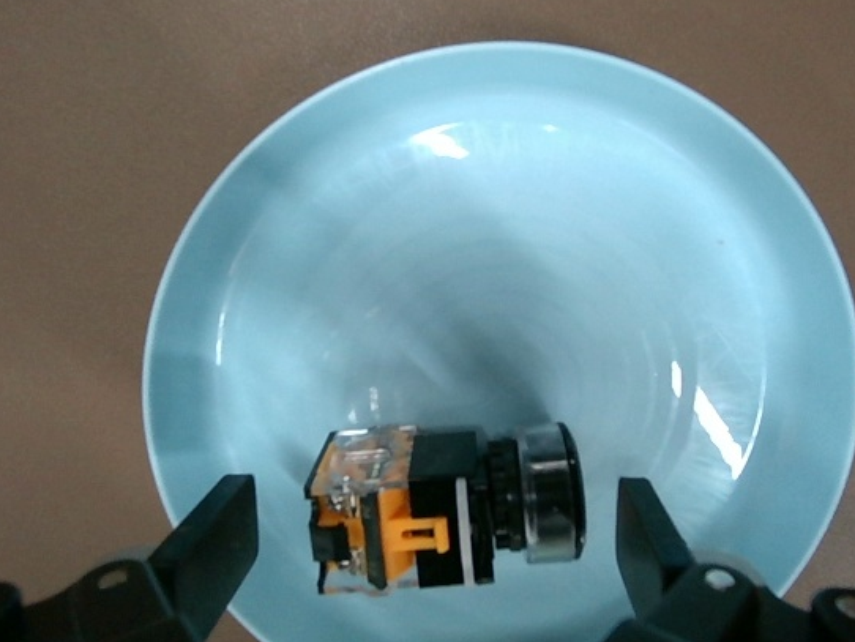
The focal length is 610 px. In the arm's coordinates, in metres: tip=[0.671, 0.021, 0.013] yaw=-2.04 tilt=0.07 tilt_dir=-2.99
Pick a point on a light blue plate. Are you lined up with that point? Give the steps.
Light blue plate: at (507, 234)
Where the gripper would land: (436, 510)
Error right in the picture ≈ 0.020 m
Error up in the picture ≈ 0.073 m
Picture right, in the arm's axes = (cos(yaw), sin(yaw)) = (cos(-2.04), sin(-2.04)) = (-0.452, -0.892)
Picture up, in the arm's axes = (-sin(yaw), cos(yaw)) = (0.892, -0.452)
Move = error right × picture right + error up × picture up = 0.020 × (-0.452, -0.892) + 0.073 × (0.892, -0.452) = (0.056, -0.051) m
Target = tip + move = (0.671, 0.021) + (0.056, -0.051) = (0.727, -0.030) m
Length of the move = √(0.056² + (-0.051)²) = 0.076 m
Lined up (within 0.02 m)? 0.076 ≥ 0.02, so no
